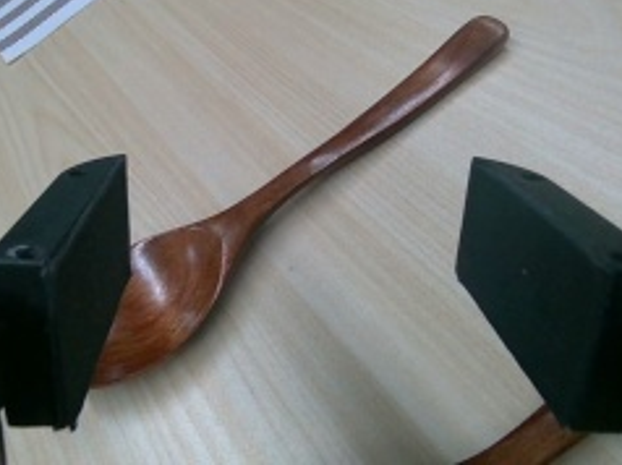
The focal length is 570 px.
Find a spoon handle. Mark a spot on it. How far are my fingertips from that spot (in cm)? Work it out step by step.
Where the fingertips would meet: at (284, 184), depth: about 11.2 cm
Spoon handle: at (476, 40), depth: about 19.0 cm
Forward = object depth - fingertip depth = 19.0 - 11.2 = 7.8 cm
Right of the fingertips: about 7.1 cm
Down from the fingertips: about -4.4 cm
Total distance = sqrt(forward^2 + right^2 + down^2) = sqrt(7.8^2 + 7.1^2 + (-4.4)^2) = 11.4 cm
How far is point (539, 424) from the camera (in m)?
0.12
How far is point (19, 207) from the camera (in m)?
0.23
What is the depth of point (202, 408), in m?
0.16
